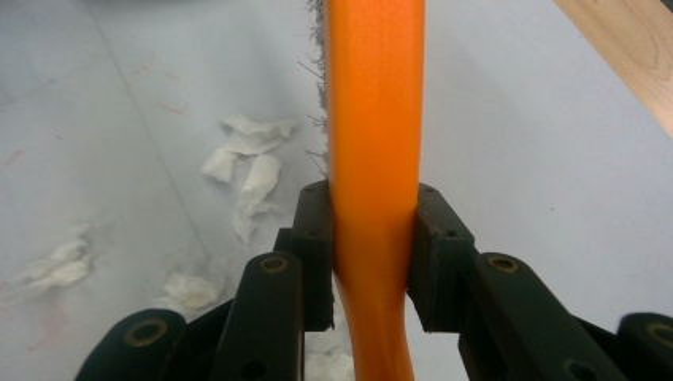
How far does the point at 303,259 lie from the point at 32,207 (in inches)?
8.91

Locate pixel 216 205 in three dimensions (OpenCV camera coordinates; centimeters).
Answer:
(-7.4, 1.0, 21.5)

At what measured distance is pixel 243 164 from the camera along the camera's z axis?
0.221 metres

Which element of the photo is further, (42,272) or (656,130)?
(656,130)

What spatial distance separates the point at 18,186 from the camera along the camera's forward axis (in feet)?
0.705

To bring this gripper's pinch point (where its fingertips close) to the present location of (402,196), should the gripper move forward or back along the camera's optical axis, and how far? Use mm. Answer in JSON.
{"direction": "back", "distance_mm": 27}

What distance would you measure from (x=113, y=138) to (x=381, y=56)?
0.213 m

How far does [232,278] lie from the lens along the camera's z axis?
8.03 inches

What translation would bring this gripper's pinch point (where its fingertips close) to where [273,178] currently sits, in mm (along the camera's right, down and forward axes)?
(-48, -14, 107)

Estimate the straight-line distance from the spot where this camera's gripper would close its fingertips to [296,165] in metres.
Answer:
0.116

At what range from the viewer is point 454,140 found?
0.746 ft

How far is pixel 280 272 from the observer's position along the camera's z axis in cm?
6.9

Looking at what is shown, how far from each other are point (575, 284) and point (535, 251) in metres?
0.029

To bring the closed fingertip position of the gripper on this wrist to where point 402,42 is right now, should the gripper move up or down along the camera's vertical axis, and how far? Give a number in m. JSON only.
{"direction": "up", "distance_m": 0.040}

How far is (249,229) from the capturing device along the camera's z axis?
0.211 metres

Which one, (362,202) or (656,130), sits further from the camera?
(656,130)

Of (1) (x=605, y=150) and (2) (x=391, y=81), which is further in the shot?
(1) (x=605, y=150)

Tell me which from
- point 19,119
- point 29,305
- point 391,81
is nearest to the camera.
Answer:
point 391,81

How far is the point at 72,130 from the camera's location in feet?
0.738

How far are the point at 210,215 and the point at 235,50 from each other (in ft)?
0.384

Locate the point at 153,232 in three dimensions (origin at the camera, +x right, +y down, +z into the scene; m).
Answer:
(-0.112, 0.026, 0.210)

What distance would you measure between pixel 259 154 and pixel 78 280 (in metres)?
0.129

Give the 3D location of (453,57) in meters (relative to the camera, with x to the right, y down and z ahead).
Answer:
(0.082, -0.093, 0.242)

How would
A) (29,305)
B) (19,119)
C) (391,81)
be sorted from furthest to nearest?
(19,119)
(29,305)
(391,81)

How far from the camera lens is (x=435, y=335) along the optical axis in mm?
198

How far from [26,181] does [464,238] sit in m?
0.264

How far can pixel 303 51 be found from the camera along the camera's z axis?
9.50 inches
